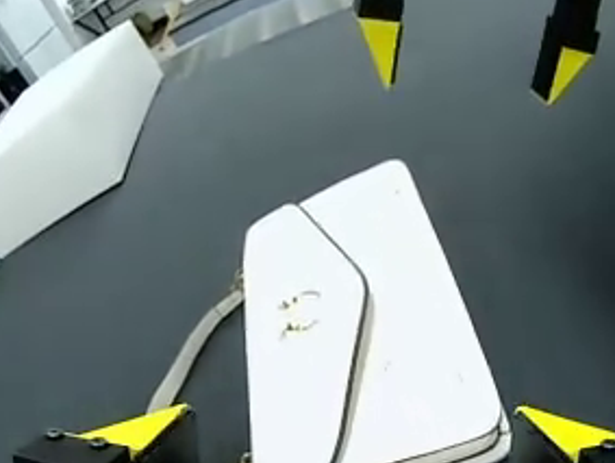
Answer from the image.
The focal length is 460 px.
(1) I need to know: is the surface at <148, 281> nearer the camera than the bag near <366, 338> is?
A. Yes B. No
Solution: B
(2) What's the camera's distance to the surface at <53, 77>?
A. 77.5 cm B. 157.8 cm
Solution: A
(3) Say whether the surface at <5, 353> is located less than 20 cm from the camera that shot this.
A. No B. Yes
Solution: A
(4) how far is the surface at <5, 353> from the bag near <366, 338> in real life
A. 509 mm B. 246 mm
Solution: A
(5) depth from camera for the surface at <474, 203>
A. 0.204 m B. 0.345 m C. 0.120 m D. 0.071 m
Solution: B
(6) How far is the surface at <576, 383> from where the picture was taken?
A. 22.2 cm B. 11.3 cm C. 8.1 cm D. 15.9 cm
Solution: A
